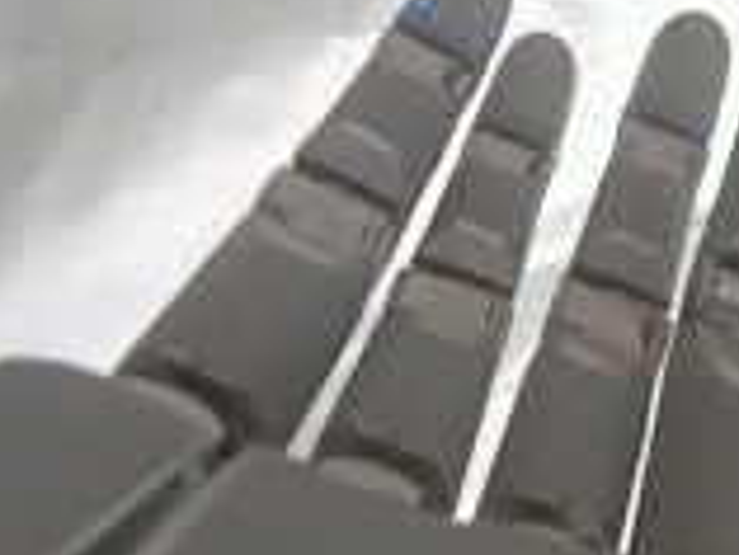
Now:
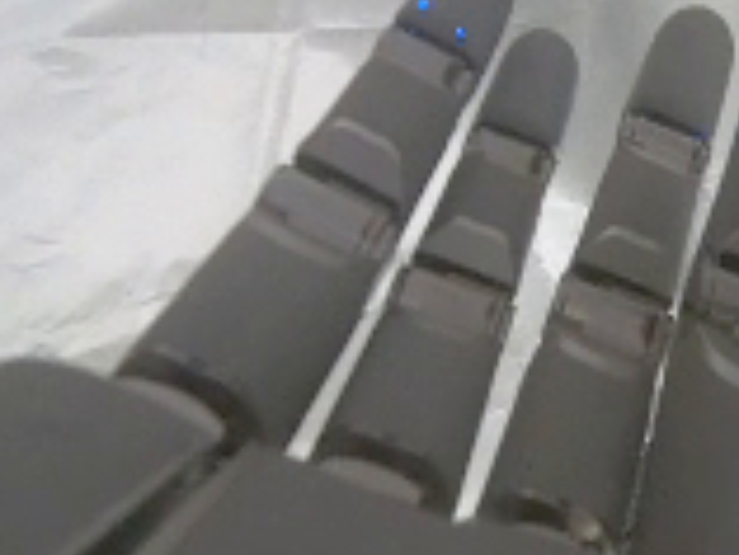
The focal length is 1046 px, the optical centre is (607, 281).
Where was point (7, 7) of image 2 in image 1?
out of view
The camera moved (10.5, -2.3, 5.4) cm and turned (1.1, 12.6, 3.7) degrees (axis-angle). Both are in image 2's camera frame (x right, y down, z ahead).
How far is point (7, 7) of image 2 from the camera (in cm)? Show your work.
In image 1: out of view, so can't triangulate
Depth by eye: about 45.4 cm
